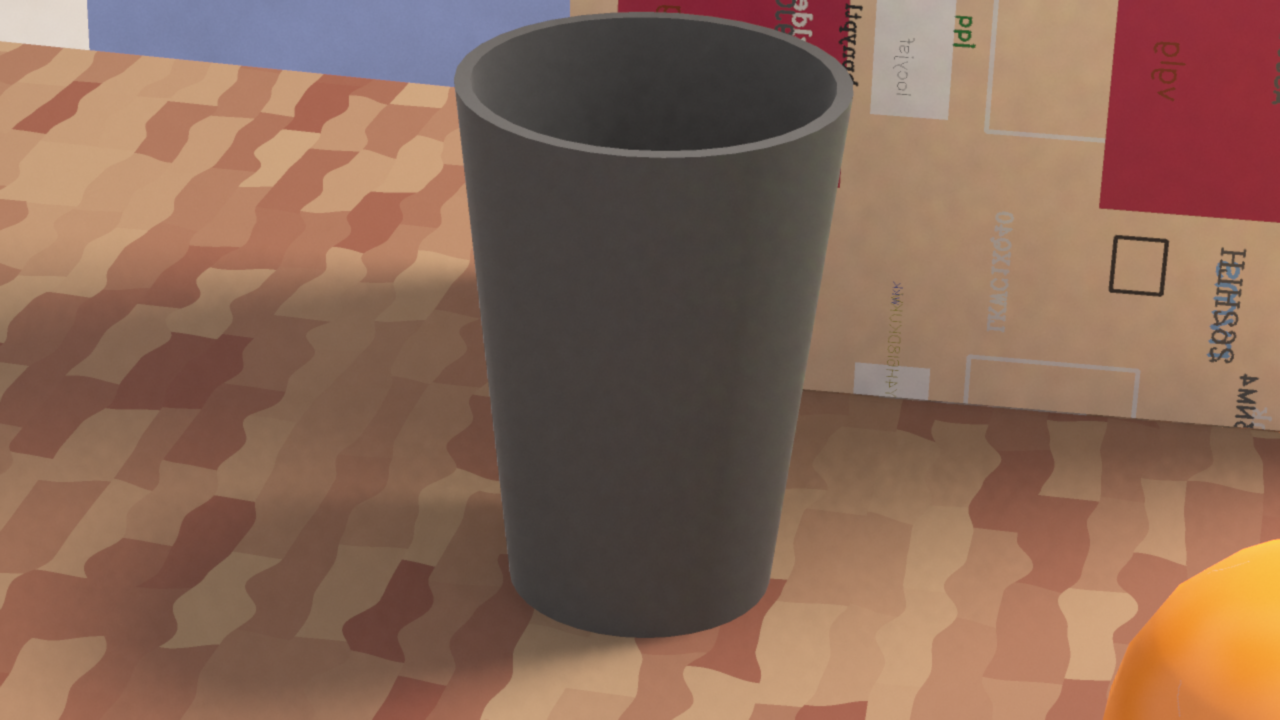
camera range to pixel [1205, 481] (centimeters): 68.9
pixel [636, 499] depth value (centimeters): 60.9
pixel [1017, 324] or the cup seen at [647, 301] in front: cup seen at [647, 301]
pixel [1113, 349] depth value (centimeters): 70.6
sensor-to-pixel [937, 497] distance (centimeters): 67.9
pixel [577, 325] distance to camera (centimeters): 59.2
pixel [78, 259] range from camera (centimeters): 77.5
